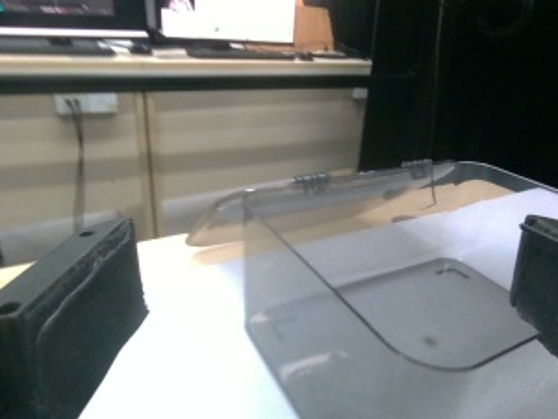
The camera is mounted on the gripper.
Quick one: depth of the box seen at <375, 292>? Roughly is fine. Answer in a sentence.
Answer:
Looking through the camera, the box seen at <375, 292> is about 33 centimeters away.
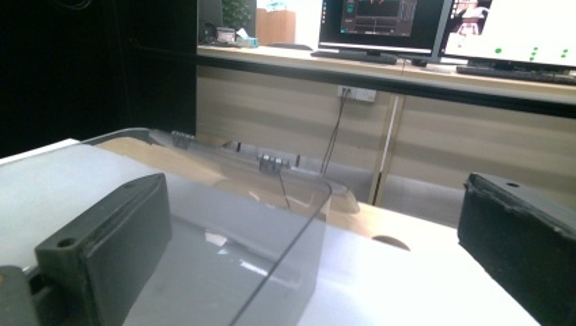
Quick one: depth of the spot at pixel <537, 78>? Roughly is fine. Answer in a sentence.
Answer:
Looking through the camera, the spot at pixel <537, 78> is about 119 centimeters away.
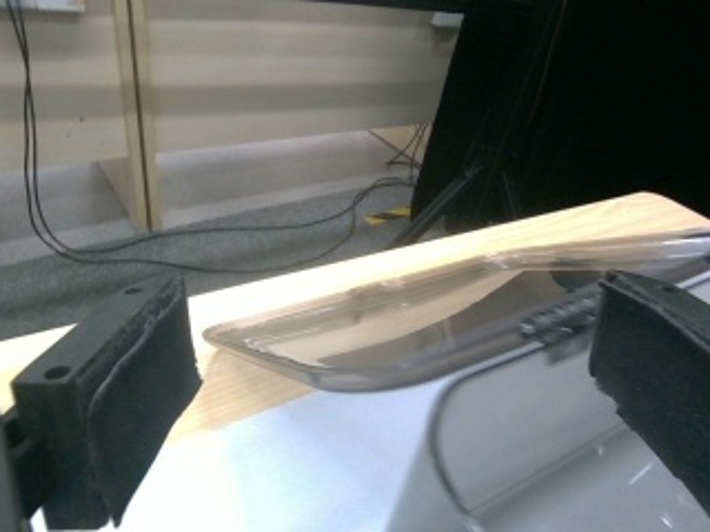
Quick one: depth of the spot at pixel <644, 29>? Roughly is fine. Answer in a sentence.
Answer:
Looking through the camera, the spot at pixel <644, 29> is about 114 centimeters away.
